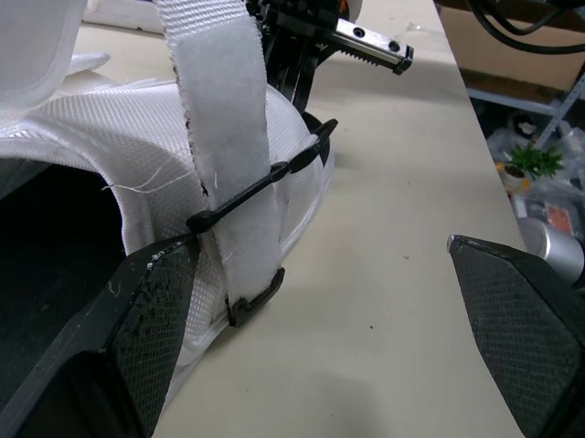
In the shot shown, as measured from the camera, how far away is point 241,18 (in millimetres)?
83

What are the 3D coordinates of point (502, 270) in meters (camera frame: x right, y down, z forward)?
(0.044, 0.011, 0.076)

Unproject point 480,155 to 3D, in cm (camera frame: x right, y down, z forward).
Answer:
(11.7, -4.1, 22.5)

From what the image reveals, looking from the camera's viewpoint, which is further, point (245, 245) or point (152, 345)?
point (245, 245)

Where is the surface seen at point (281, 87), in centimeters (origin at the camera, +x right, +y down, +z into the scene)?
(-0.6, -6.6, 17.7)

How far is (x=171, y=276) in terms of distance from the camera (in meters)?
0.077

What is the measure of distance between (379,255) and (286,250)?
0.041m

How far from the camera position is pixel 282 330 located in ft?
0.434

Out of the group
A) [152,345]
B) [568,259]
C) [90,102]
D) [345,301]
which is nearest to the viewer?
[152,345]

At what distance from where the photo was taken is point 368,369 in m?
0.123

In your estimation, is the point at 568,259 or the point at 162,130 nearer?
the point at 162,130

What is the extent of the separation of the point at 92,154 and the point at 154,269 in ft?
0.108

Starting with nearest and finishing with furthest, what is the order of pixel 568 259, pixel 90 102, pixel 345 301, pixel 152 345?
pixel 152 345, pixel 90 102, pixel 345 301, pixel 568 259

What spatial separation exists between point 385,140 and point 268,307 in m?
0.141

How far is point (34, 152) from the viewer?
0.081 meters

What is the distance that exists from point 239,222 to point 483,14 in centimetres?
28.4

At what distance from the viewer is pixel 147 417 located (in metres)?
0.067

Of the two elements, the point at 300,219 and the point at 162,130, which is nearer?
the point at 162,130

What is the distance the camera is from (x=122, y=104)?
0.337ft

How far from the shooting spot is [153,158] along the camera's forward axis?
0.294 ft

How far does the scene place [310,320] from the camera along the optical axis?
0.135 m

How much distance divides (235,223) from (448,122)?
20.7 cm

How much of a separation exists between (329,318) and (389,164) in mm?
112
